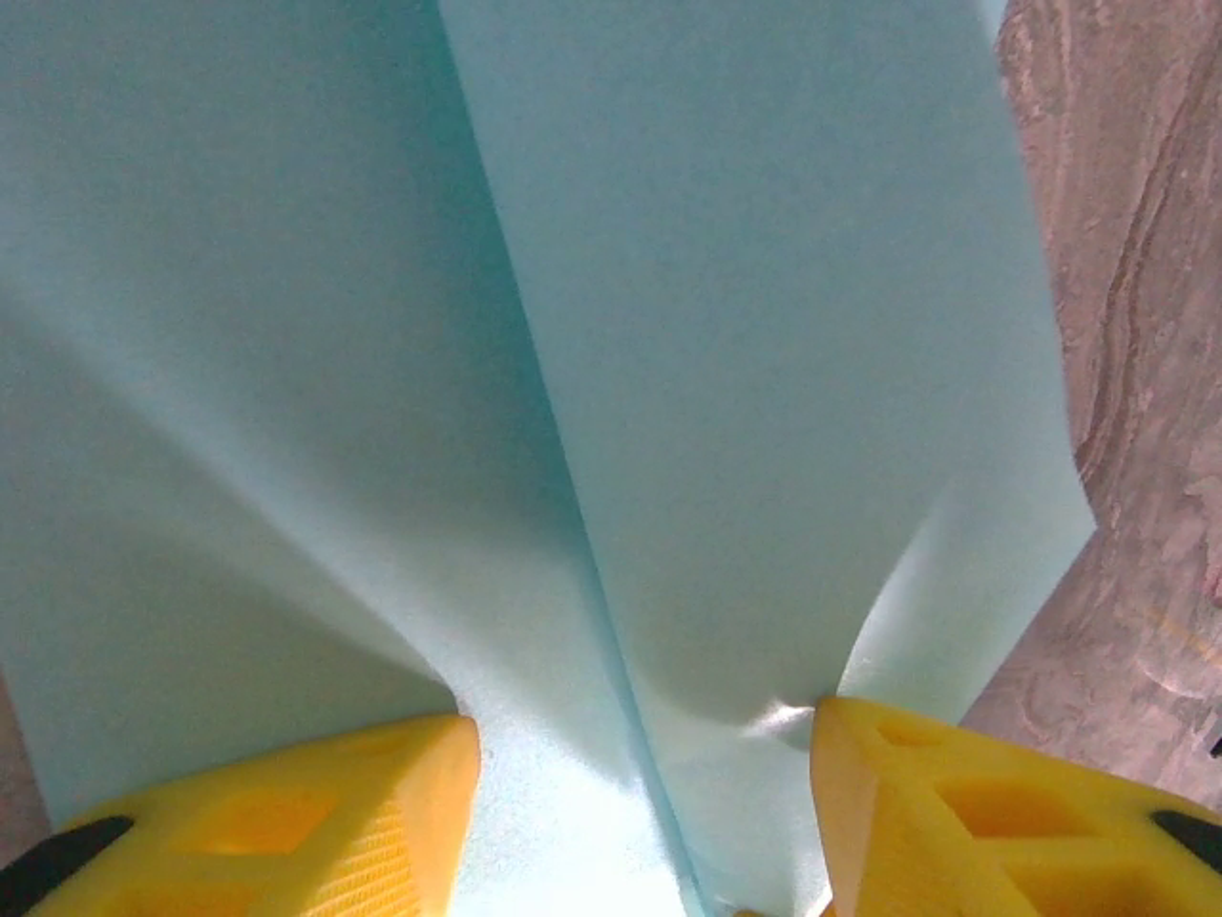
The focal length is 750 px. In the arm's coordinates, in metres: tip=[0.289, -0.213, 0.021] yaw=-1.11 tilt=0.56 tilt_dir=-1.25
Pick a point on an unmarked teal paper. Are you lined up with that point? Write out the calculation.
Unmarked teal paper: at (766, 211)
Where the gripper would land: (600, 701)
Error right in the picture ≈ 0.019 m
Error up in the picture ≈ 0.061 m
Picture right, in the arm's axes = (cos(yaw), sin(yaw)) = (cos(-1.11), sin(-1.11)) = (0.445, -0.896)
Picture up, in the arm's axes = (-sin(yaw), cos(yaw)) = (0.896, 0.445)
Move = error right · picture right + error up · picture up = 0.019 · (0.445, -0.896) + 0.061 · (0.896, 0.445) = (0.063, 0.010) m
Target = tip + move = (0.289, -0.213) + (0.063, 0.010) = (0.352, -0.203) m
Length of the move = √(0.063² + 0.010²) = 0.064 m
Lined up (within 0.02 m)? 0.064 ≥ 0.02, so no
